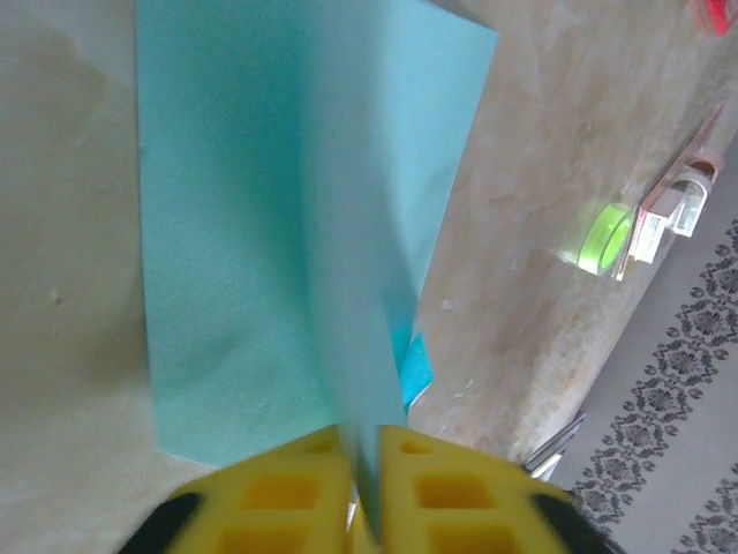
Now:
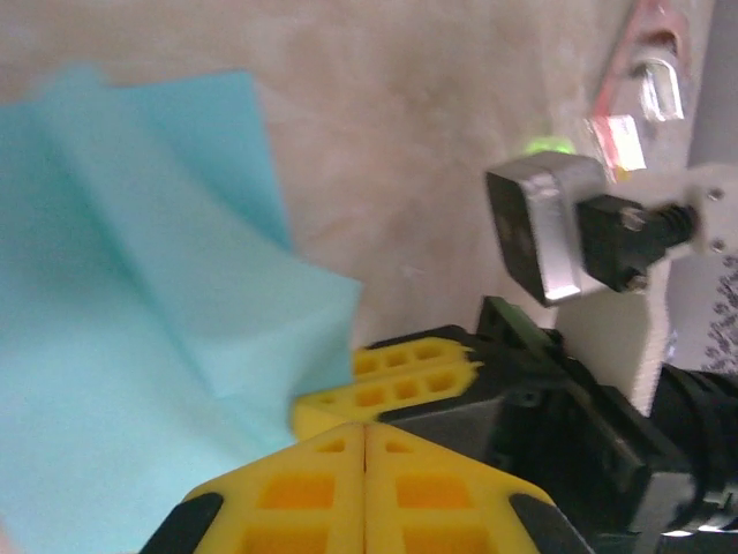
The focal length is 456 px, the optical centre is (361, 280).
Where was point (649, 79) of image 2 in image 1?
[686, 195]
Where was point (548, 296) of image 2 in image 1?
moved
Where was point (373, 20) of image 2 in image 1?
[601, 47]
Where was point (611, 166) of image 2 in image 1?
[630, 252]
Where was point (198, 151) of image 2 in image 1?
[486, 82]
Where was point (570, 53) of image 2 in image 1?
[655, 148]
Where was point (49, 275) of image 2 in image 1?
[371, 123]
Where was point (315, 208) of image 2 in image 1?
[505, 175]
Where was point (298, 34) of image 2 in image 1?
[569, 29]
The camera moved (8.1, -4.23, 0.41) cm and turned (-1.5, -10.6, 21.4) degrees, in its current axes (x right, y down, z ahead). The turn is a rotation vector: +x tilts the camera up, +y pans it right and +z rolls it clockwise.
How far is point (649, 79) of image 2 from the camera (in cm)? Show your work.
Match in image 1: (686, 195)
Lens distortion: small
With the camera's turn undone = (686, 195) rotated by (1.5, 10.6, -21.4) degrees = (767, 18)
Parallax in x = 767 − 649 = 118 px
Pixels from centre = 767 − 361 = 406 px
Depth = (focal length × move right − pixels from centre × move ahead) / parallax = (456 × 8.1 − 406 × 0.41) / 118 = (3693.6 − 166.46) / 118 = 3527.14 / 118 = 29.9 cm
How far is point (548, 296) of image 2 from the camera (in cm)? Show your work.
Match in image 1: it moved, so can't triangulate
Depth ≈ 13.7 cm
